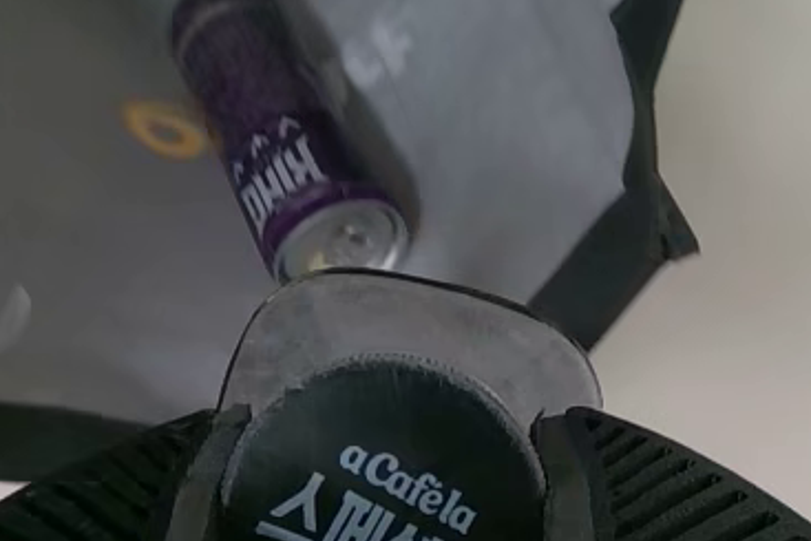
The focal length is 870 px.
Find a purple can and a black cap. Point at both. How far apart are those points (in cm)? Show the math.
Purple can: at (314, 208), depth ≈ 32.0 cm
Black cap: at (383, 506), depth ≈ 9.7 cm
Difference in the image plane ≈ 8.8 cm
Depth difference = 32.0 − 9.7 = 22.3 cm
Distance = √(difference in the image plane² + depth difference²) = √(8.8² + 22.3²) = 24.0 cm
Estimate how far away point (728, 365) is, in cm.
38.2
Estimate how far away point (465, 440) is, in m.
0.10
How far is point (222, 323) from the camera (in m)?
0.38
